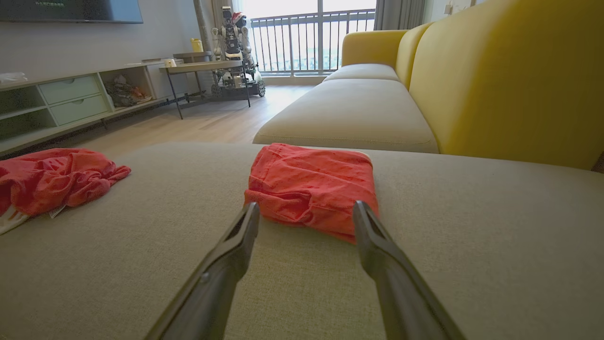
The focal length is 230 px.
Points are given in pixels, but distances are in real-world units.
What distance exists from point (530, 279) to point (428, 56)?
1.10 meters

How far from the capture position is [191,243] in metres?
0.27

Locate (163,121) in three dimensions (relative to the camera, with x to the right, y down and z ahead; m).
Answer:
(-1.356, -0.659, 2.246)

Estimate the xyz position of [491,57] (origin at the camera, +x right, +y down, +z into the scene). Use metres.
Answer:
(0.405, -0.282, 0.481)

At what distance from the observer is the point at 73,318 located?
0.713 ft

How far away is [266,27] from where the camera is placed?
3773 millimetres

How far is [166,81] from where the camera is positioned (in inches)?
96.78

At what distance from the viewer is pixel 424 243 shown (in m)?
0.25

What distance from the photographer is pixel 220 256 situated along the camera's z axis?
76 millimetres

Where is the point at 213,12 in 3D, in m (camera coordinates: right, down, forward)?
(-1.338, -2.666, 3.433)

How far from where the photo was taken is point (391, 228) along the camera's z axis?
0.873 ft

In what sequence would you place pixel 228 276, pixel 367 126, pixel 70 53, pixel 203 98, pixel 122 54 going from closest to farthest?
pixel 228 276
pixel 367 126
pixel 70 53
pixel 122 54
pixel 203 98

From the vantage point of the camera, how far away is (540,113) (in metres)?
0.47

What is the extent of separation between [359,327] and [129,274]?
0.789 ft

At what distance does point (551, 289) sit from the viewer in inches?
7.65

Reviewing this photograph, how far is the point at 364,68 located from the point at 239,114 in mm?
1267

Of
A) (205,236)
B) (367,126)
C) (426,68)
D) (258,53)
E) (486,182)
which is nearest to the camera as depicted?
(205,236)

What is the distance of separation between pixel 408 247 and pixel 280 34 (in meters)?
4.40

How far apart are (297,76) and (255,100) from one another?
4.441 ft

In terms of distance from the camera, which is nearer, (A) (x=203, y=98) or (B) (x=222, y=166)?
(B) (x=222, y=166)

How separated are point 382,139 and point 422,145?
10.9 cm

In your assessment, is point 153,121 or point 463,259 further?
point 153,121

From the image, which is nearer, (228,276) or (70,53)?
(228,276)
